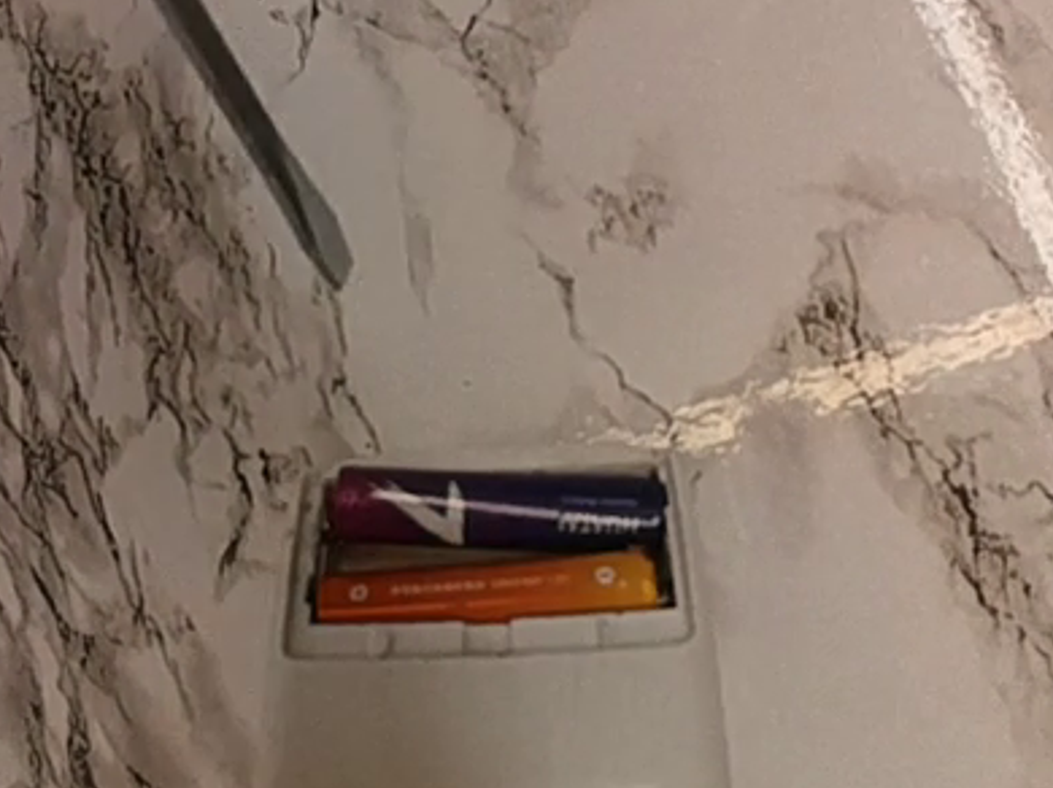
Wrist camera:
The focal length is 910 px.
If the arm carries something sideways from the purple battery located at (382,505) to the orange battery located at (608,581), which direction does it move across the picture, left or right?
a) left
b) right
b

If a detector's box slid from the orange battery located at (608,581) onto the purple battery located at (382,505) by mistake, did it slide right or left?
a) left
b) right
a

